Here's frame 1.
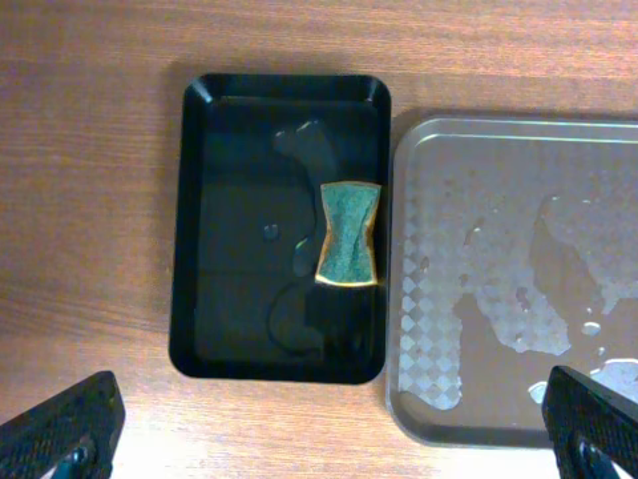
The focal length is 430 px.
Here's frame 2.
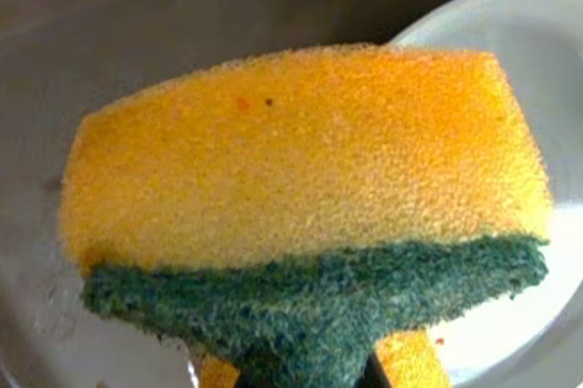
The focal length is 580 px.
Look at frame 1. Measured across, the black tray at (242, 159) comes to 20 cm.
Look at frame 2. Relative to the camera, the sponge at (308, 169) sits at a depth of 7 cm.
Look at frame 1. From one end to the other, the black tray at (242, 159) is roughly 28 cm.
